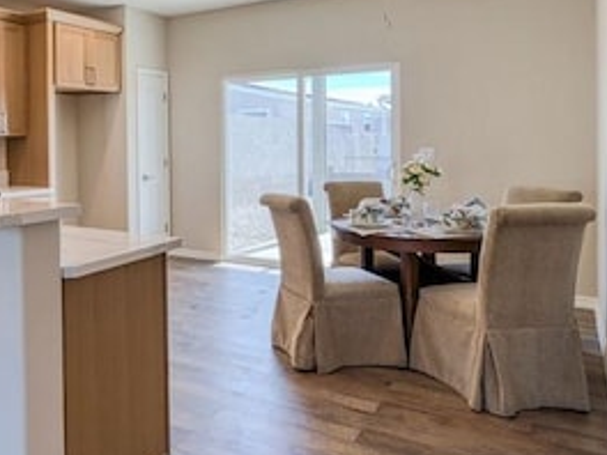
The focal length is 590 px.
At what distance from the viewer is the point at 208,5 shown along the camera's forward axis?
19.2ft

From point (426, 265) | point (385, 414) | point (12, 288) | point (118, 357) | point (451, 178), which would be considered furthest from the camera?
point (451, 178)

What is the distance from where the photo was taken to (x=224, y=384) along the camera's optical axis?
3.30 metres

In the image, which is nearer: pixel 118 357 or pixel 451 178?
pixel 118 357

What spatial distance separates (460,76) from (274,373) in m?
3.14

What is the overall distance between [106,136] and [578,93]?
4063 millimetres

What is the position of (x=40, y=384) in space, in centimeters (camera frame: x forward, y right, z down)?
(176, -81, 49)

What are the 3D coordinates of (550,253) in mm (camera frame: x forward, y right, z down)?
(3205, 1073, 89)

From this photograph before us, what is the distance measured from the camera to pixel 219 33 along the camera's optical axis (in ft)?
20.1

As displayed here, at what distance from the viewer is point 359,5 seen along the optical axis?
556cm

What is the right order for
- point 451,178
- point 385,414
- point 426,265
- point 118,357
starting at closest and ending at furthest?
point 118,357
point 385,414
point 426,265
point 451,178

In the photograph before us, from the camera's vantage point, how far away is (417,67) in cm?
545

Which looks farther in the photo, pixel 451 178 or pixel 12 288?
pixel 451 178

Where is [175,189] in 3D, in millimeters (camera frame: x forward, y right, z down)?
(6514, -1436, -424)

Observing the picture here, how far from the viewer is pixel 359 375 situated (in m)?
3.59

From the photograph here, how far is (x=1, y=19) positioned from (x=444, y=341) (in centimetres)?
426

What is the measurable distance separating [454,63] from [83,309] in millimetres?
4259

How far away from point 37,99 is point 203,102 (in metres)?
1.88

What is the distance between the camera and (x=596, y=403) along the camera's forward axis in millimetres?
3472

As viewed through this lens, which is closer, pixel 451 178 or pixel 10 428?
pixel 10 428

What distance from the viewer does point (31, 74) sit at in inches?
195

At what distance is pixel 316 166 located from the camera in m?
6.03

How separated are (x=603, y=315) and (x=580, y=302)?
116 cm
